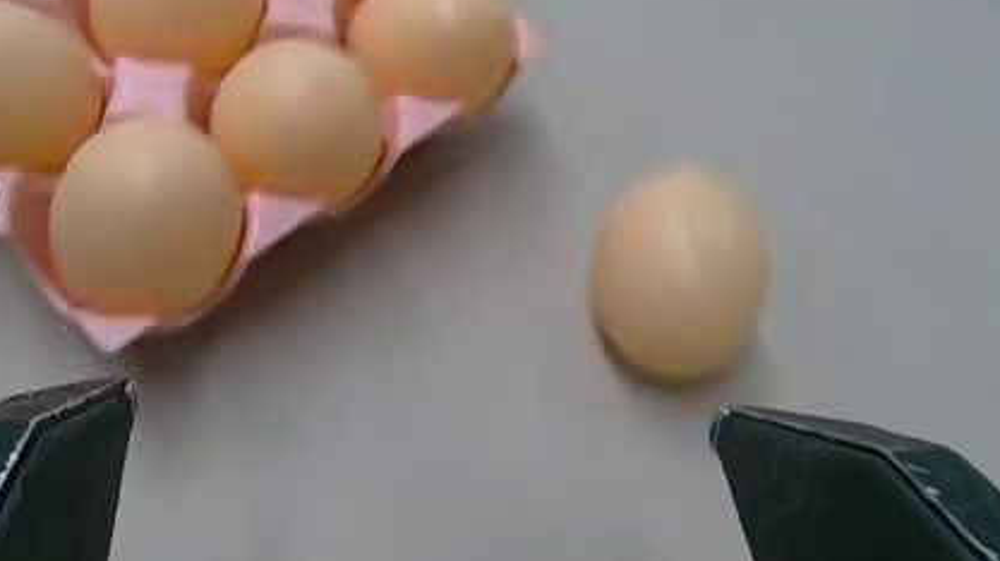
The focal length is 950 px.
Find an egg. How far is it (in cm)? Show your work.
Pixel: (679, 257)
Edge pixels: (654, 376), (705, 171)
Span in pixels = √((705 - 654)² + (376 - 171)²) = 211 px
True span ≈ 4.8 cm
Depth = focal length × true span / span in pixels = 950 × 4.8 / 211 = 21.6 cm
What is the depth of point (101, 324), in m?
0.192
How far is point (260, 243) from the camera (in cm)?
20.1
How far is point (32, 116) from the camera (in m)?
0.202
